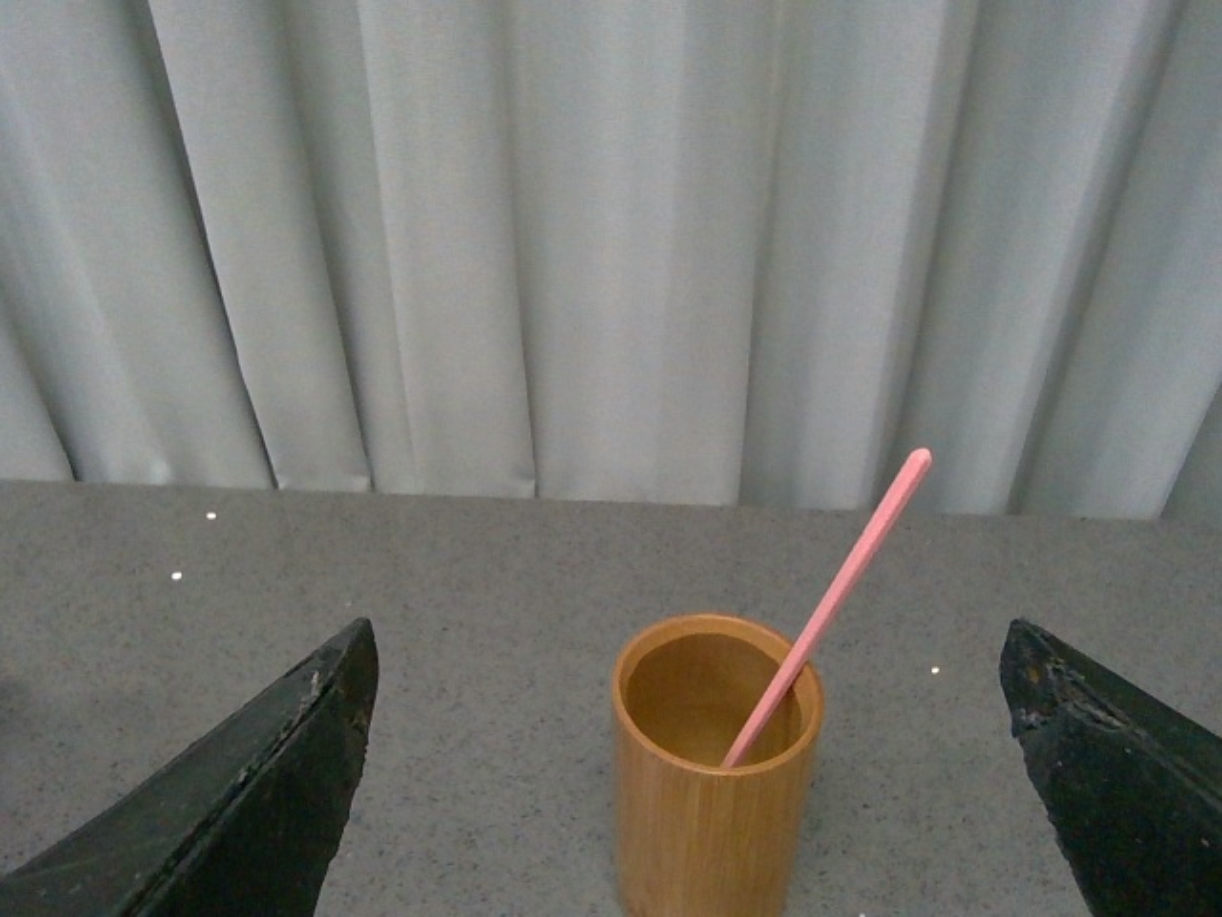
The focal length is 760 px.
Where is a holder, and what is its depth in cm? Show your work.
Position in the image: (716, 805)
Edge pixels: (617, 765), (812, 765)
Apparent size = 812 − 617 = 195 px
True size ≈ 7.3 cm
Depth = focal length × true size / apparent size = 760 × 7.3 / 195 = 28.5 cm
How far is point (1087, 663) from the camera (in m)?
0.089
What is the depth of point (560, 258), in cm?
55.5
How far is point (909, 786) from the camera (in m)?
0.400
